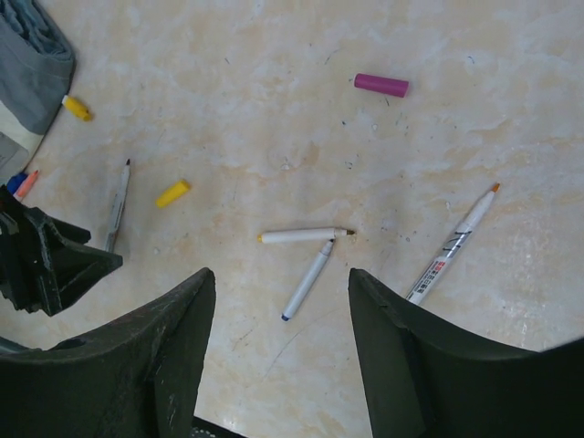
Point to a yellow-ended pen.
(300, 235)
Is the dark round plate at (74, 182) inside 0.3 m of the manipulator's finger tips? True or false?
I can't spot any dark round plate.
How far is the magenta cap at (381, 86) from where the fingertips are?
0.191 m
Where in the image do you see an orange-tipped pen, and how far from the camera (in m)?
(452, 247), 0.265 m
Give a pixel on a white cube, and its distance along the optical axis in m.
I can't tell, because I don't see any white cube.
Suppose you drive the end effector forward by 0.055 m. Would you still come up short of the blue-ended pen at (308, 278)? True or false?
true
